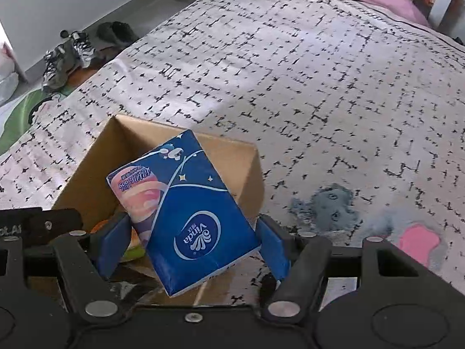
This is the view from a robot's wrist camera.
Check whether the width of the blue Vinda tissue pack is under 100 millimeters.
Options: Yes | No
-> Yes
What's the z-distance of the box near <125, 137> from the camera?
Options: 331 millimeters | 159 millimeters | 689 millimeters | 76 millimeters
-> 331 millimeters
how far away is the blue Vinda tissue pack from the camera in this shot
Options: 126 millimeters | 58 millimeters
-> 126 millimeters
